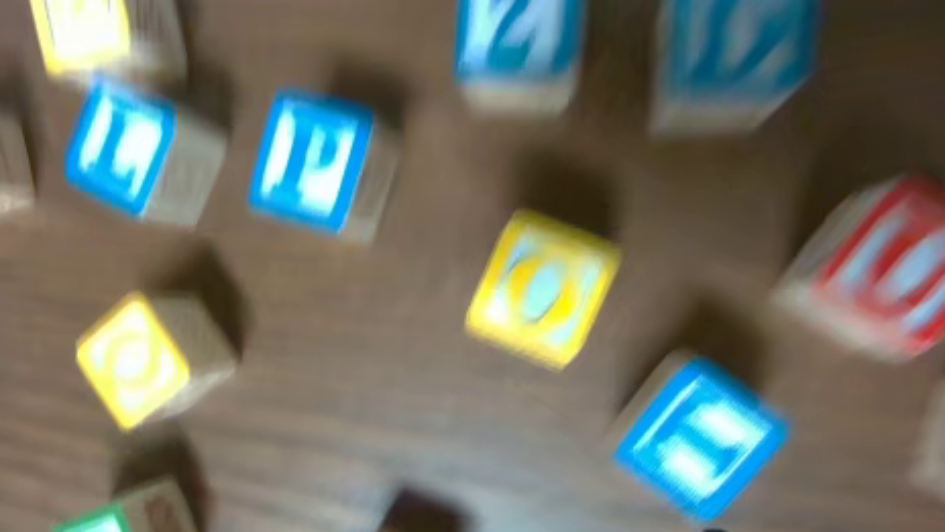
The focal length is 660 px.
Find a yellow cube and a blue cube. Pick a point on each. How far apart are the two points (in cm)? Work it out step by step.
Yellow cube: pixel (552, 263), depth: about 16.8 cm
Blue cube: pixel (738, 45), depth: about 15.4 cm
Offset in the image plane: about 6.4 cm
Depth offset = 16.8 - 15.4 = 1.4 cm
Distance = sqrt(offset in the image plane^2 + depth offset^2) = sqrt(6.4^2 + 1.4^2) = 6.6 cm
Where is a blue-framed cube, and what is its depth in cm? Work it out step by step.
Location: (697, 435)
Opposite edges: (657, 487), (738, 382)
Apparent span = sqrt((738 - 657)^2 + (487 - 382)^2) = 133 px
Actual span: about 3.3 cm
Distance = focal length * actual span / apparent span = 660 * 3.3 / 133 = 16.4 cm
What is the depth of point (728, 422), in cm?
16.3
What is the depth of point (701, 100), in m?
0.160
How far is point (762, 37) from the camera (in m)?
0.153
